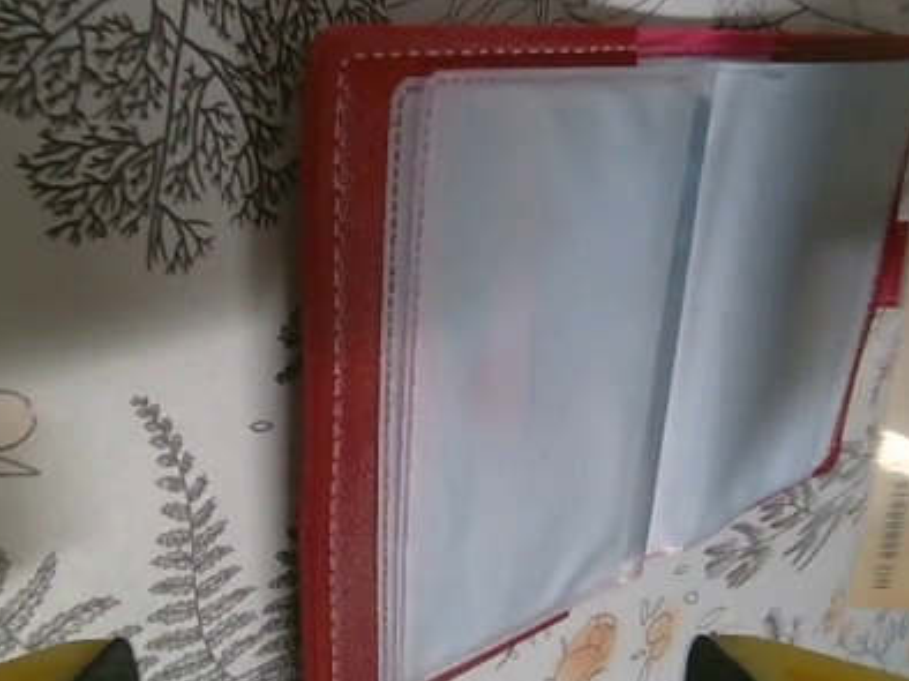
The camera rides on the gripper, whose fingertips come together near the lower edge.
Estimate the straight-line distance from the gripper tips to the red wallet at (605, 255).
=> 7.3 centimeters
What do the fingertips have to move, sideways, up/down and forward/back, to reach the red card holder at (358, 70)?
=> left by 0.6 centimeters; up by 5.6 centimeters; forward by 3.6 centimeters
